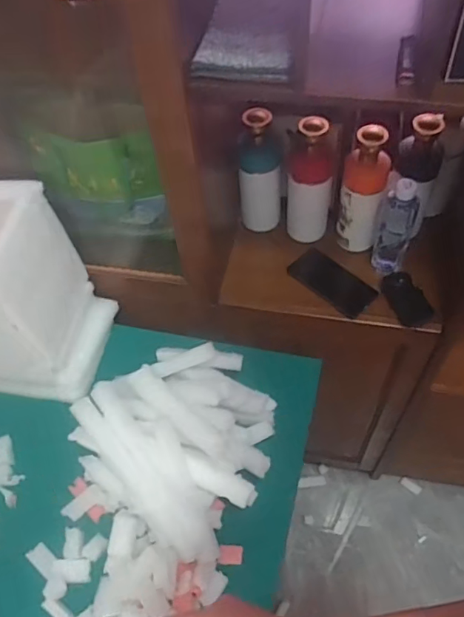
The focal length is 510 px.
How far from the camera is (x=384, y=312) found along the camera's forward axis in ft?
3.003

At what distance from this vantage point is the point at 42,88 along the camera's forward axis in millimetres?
902

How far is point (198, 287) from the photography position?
0.924 meters

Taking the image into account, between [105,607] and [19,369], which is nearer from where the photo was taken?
[105,607]

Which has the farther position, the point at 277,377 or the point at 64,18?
the point at 277,377

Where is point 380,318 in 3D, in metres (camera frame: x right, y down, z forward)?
(0.267, 0.030, 0.913)

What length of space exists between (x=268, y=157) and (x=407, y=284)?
341 mm

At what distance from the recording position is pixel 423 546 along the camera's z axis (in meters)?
1.396

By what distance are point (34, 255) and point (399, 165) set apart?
607 mm

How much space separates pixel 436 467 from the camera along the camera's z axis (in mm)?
1439

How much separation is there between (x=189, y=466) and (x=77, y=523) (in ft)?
0.746

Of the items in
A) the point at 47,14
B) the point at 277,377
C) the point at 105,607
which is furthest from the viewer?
the point at 277,377

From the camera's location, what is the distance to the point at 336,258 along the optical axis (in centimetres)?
99.5

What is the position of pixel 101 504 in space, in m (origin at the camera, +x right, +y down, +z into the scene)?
(-0.202, 0.311, 0.763)

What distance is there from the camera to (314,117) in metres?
0.880

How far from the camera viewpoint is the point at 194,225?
0.791 metres

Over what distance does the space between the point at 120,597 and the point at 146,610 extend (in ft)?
0.186

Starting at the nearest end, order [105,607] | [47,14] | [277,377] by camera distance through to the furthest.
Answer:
[105,607] → [47,14] → [277,377]

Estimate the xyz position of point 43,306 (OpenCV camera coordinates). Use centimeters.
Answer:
(-28.6, 0.8, 80.7)

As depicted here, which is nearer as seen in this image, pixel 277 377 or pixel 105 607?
pixel 105 607

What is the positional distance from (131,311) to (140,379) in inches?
9.82

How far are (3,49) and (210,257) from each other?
1.409 feet

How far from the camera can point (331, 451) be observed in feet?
5.083
